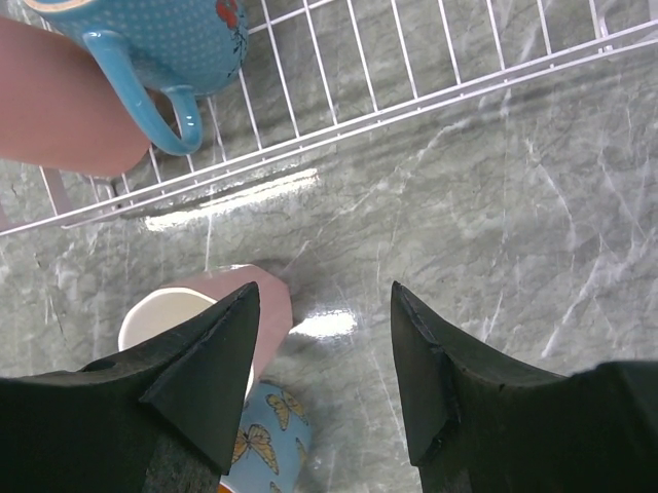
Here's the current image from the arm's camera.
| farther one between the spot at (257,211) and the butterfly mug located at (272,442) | spot at (257,211) |
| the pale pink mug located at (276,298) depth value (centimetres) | 28.8 |
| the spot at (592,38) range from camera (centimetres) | 26.4 |
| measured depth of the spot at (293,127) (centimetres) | 30.8 |
